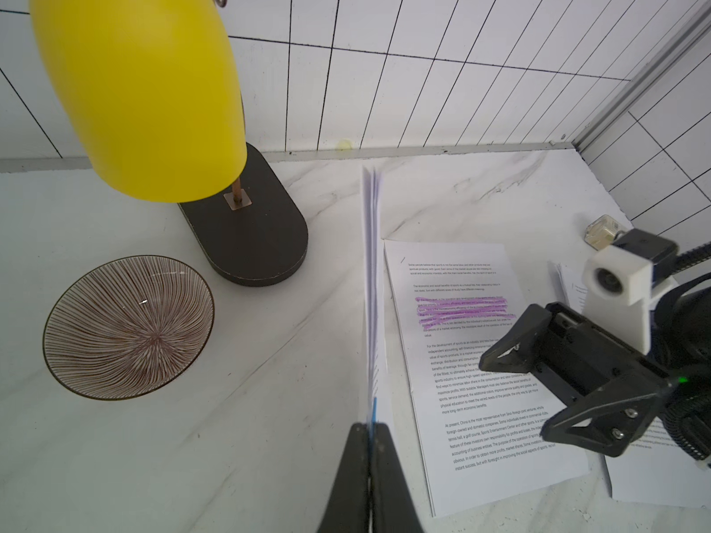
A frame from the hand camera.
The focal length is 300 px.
what depth is the surface at x=459, y=231 at
No need to be exact. Answer: The depth of the surface at x=459, y=231 is 47 centimetres.
Of the surface at x=333, y=464 and the surface at x=411, y=77, which has the smaller depth? Answer: Looking at the surface at x=333, y=464 and the surface at x=411, y=77, the camera sits closer to the surface at x=333, y=464.
depth check: the surface at x=504, y=201 beyond the surface at x=270, y=165? Answer yes or no. Answer: yes
For this image, determine the depth of the surface at x=553, y=359. No need to be exact. Answer: Looking through the camera, the surface at x=553, y=359 is about 28 centimetres away.
I'd like the distance from the camera to the surface at x=282, y=351. No need to be exact. Answer: The depth at the surface at x=282, y=351 is 32 centimetres.
